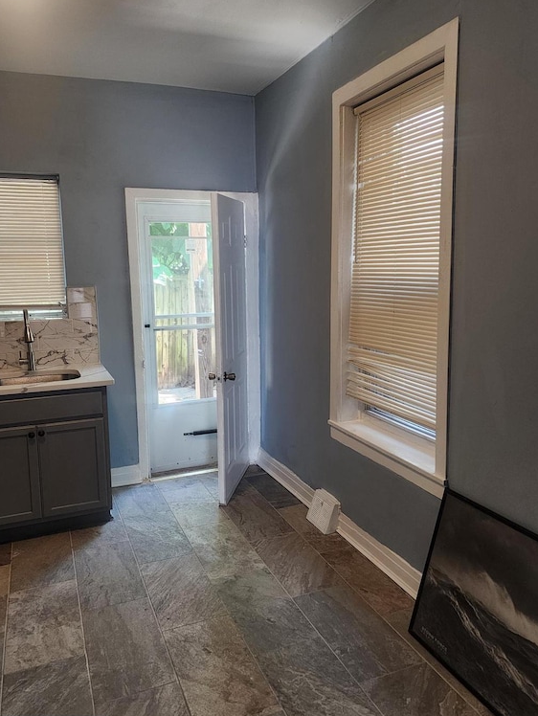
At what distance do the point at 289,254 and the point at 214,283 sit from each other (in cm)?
55

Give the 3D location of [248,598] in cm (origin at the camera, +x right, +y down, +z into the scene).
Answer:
(-9, 107, 252)

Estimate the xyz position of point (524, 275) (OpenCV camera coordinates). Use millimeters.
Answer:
(838, -272, 1818)

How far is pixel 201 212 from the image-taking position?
3.92 m

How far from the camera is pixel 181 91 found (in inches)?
144

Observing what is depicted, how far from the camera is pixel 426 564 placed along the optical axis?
7.43 feet

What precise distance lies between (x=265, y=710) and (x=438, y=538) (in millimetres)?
890

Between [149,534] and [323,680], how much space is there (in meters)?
1.43

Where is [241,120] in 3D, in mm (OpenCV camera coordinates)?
(-188, -1650, 3873)

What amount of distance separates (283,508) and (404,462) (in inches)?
46.3

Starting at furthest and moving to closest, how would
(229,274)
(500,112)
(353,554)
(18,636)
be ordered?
(229,274), (353,554), (18,636), (500,112)

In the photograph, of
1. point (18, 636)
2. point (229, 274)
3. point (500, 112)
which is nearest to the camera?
point (500, 112)

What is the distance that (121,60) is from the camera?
10.3 feet

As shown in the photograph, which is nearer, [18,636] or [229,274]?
[18,636]

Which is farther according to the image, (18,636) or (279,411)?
(279,411)

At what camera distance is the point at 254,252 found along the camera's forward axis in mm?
3995

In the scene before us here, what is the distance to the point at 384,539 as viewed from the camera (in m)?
2.71

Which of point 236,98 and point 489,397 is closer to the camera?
point 489,397

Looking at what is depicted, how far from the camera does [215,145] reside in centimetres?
383

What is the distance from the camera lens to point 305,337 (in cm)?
337

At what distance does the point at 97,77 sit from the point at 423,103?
2128 millimetres

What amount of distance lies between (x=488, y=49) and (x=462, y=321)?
0.94 metres

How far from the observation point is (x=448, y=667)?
203cm
